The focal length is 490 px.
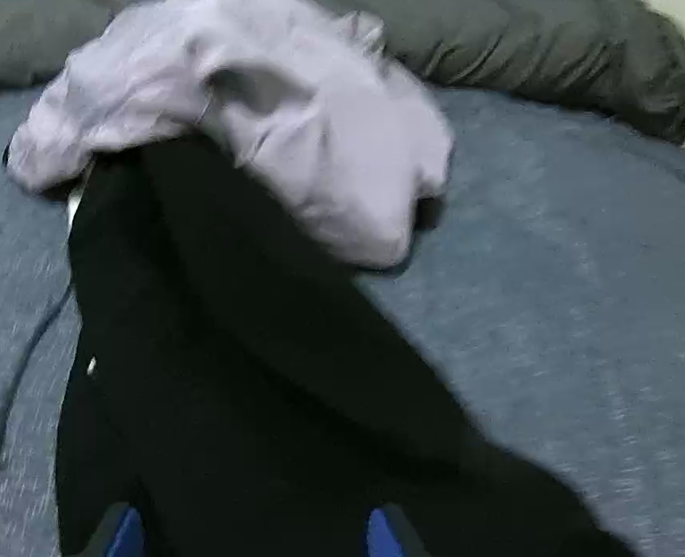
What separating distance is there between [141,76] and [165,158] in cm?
7.0

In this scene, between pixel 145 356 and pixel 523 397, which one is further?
pixel 523 397

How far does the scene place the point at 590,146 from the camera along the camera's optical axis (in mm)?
733

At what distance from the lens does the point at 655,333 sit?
1.377 feet

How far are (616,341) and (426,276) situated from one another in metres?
0.19

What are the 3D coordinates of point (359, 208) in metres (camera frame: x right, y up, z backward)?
(0.014, 0.055, -0.388)

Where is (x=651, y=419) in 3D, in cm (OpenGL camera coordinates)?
(26.5, -9.7, -34.2)

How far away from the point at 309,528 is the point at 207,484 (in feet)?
0.20

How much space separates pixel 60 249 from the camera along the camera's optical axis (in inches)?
16.71

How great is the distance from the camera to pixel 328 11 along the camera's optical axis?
0.77 m

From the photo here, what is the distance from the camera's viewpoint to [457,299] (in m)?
0.42

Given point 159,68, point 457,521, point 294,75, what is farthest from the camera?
point 294,75

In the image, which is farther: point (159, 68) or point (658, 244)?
point (658, 244)

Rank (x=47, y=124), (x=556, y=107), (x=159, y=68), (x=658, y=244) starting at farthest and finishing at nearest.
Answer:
(x=556, y=107)
(x=658, y=244)
(x=47, y=124)
(x=159, y=68)

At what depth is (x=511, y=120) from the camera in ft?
2.51

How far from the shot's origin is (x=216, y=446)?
0.822 ft

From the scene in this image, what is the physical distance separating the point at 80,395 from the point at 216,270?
124mm

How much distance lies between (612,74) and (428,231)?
2.007 ft

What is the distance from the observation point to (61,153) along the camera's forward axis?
1.363 ft

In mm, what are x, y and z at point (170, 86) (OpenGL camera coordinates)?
(-116, 146, -327)

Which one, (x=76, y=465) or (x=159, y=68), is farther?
(x=159, y=68)

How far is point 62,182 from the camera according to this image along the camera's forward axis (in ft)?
1.48

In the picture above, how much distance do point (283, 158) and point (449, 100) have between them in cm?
53.1
